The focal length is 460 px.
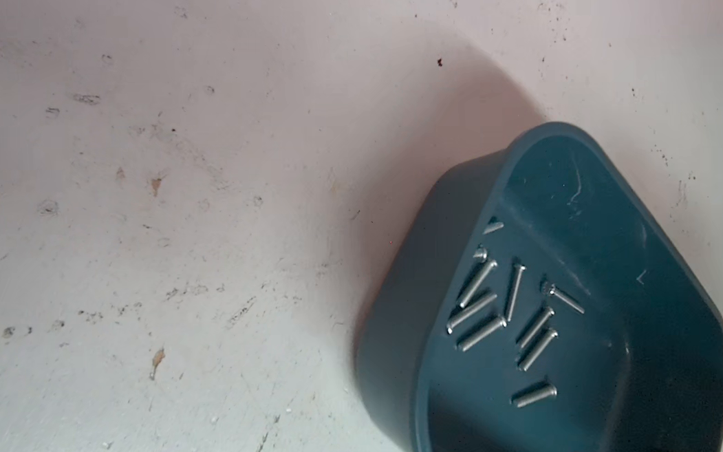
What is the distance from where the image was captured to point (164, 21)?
18.0 cm

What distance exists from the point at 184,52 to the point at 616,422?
13.47 inches

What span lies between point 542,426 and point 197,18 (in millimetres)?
281

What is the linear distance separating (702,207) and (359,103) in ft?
1.208

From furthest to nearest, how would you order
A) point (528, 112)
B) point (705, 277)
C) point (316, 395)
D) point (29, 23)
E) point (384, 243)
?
point (705, 277) > point (528, 112) > point (384, 243) > point (316, 395) > point (29, 23)

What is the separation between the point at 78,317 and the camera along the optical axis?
0.164 meters

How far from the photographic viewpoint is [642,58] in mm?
364

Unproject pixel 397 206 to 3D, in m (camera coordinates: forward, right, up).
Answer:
(0.236, 0.019, 0.009)

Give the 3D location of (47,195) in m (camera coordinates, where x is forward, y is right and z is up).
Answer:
(0.160, -0.107, 0.010)

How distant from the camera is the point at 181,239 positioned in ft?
0.598

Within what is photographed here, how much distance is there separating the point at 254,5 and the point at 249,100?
39 millimetres

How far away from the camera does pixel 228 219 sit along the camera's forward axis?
19.2 centimetres

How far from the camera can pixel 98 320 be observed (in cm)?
16.8

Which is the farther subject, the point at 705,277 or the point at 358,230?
the point at 705,277

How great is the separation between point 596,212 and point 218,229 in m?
0.200

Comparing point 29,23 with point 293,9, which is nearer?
point 29,23

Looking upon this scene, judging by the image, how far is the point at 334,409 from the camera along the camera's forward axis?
21.6 centimetres

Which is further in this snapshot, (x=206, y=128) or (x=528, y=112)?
(x=528, y=112)

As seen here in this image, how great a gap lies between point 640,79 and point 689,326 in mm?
183

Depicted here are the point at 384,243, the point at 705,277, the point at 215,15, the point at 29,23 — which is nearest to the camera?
the point at 29,23

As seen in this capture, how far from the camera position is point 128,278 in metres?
0.173

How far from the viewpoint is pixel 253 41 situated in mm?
198

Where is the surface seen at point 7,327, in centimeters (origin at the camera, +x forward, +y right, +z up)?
(15.4, -11.6, -3.1)
